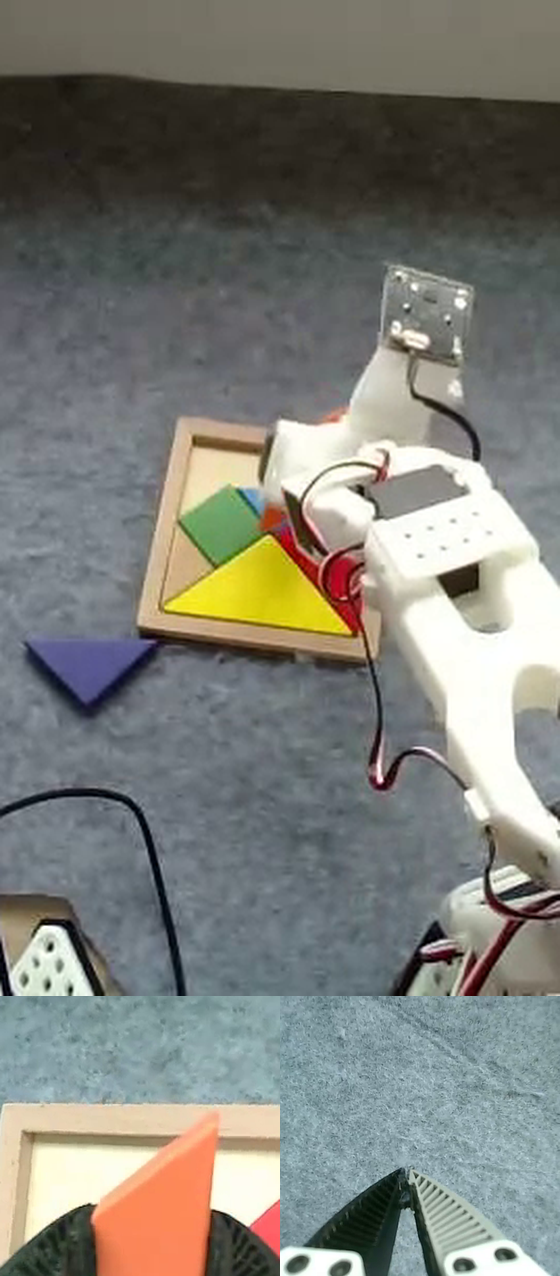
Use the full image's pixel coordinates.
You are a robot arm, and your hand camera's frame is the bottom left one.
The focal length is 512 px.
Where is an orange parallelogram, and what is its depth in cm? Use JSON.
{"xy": [154, 1252], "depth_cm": 11.6}
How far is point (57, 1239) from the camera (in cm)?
10.9
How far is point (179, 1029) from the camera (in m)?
0.17
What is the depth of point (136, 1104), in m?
0.16
